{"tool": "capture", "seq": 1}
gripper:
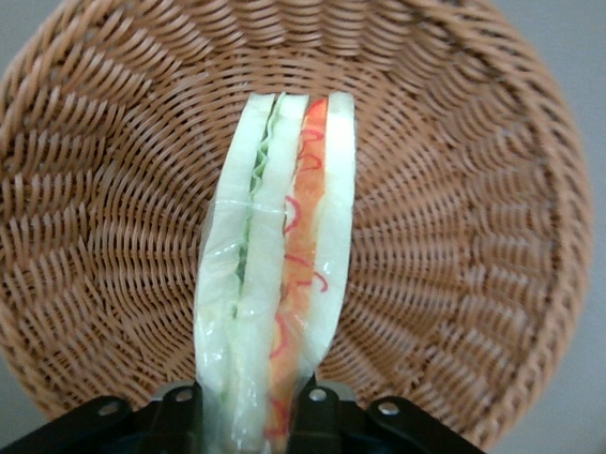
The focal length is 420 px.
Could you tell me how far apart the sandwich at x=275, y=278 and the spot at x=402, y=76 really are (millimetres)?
approximately 130 mm

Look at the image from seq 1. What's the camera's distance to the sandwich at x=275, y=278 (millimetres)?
approximately 141 mm

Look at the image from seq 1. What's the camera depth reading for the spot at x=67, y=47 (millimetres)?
approximately 172 mm

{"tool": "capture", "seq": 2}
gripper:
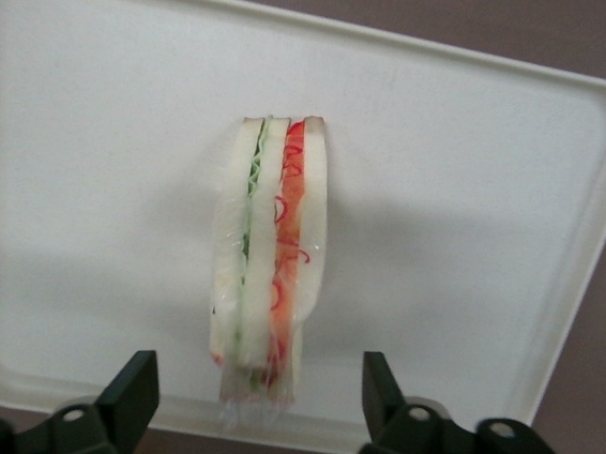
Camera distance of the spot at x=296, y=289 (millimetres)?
approximately 177 mm

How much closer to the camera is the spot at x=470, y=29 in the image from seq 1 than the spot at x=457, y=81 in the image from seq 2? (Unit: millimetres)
68 mm

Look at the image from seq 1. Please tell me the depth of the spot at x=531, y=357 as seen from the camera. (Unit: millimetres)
approximately 204 mm

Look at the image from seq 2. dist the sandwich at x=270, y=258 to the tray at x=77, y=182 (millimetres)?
approximately 140 mm

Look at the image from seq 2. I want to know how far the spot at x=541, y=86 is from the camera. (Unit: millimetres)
approximately 237 mm

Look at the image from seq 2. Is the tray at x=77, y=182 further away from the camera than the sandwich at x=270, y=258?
yes

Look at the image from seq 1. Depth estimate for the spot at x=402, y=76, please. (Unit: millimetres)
approximately 210 mm

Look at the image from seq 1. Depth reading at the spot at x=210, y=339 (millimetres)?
approximately 134 mm

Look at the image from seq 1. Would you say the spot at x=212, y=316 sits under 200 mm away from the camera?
yes

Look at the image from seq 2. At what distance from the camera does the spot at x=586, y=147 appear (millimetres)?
approximately 248 mm

